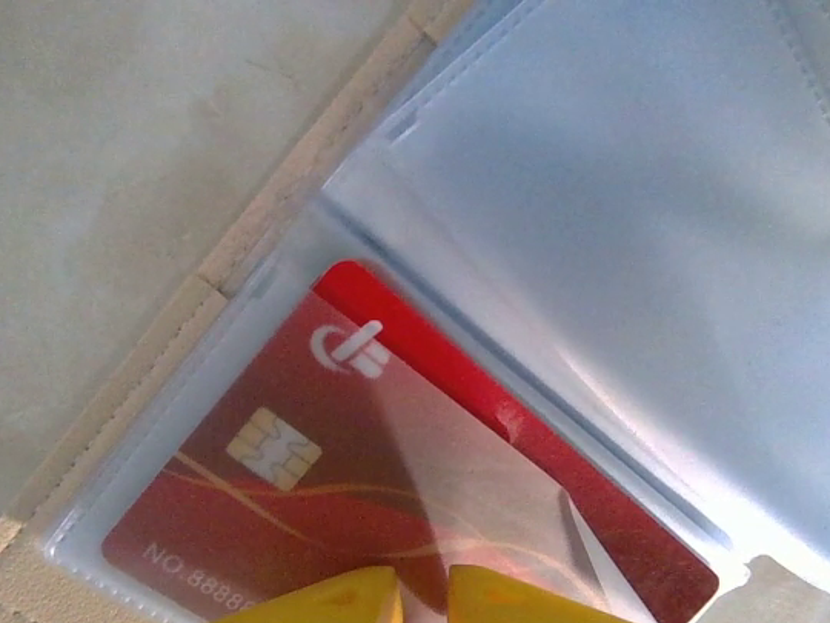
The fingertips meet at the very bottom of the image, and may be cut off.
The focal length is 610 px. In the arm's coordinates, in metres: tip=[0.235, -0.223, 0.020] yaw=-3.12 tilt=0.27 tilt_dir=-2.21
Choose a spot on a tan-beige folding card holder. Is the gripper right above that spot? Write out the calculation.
Tan-beige folding card holder: pixel (179, 316)
Spot straight below the gripper: (415, 581)
Offset right in the image ≈ -0.033 m
Offset up in the image ≈ 0.043 m
Image right, in the arm's axes = (cos(yaw), sin(yaw)) = (cos(-3.12), sin(-3.12)) = (-1.000, -0.022)
Image up, in the arm's axes = (-sin(yaw), cos(yaw)) = (0.022, -1.000)
Move = offset right * image right + offset up * image up = -0.033 * (-1.000, -0.022) + 0.043 * (0.022, -1.000) = (0.034, -0.042) m
Goal = tip + move = (0.235, -0.223) + (0.034, -0.042) = (0.269, -0.265) m
Length of the move = sqrt(0.034^2 + (-0.042)^2) = 0.054 m
Lined up (within 0.02 m)? 0.054 >= 0.02, so no
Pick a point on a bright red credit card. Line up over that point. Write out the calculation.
Bright red credit card: pixel (378, 462)
Spot straight below the gripper: (415, 581)
Offset right in the image ≈ -0.006 m
Offset up in the image ≈ 0.020 m
Image right, in the arm's axes = (cos(yaw), sin(yaw)) = (cos(-3.12), sin(-3.12)) = (-1.000, -0.022)
Image up, in the arm's axes = (-sin(yaw), cos(yaw)) = (0.022, -1.000)
Move = offset right * image right + offset up * image up = -0.006 * (-1.000, -0.022) + 0.020 * (0.022, -1.000) = (0.006, -0.020) m
Goal = tip + move = (0.235, -0.223) + (0.006, -0.020) = (0.241, -0.243) m
Length of the move = sqrt(0.006^2 + (-0.020)^2) = 0.021 m
Lined up already (within 0.02 m)? 0.021 >= 0.02, so no
